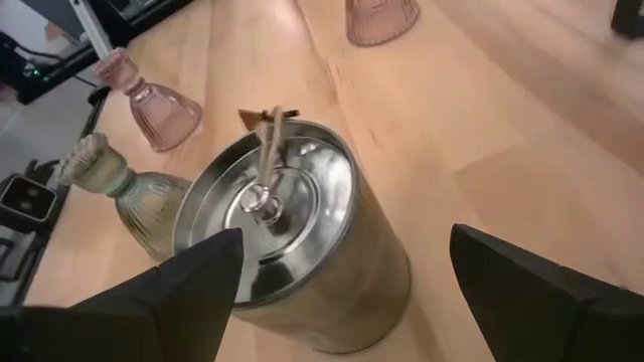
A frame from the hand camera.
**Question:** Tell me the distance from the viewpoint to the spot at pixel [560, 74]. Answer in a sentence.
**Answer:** I'd say 20.2 cm.

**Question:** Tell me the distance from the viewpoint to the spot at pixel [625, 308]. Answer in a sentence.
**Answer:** I'd say 5.7 cm.

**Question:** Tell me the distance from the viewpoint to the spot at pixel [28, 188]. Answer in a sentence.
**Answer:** I'd say 34.8 cm.

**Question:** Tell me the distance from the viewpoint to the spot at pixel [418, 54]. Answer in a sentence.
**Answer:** I'd say 26.7 cm.

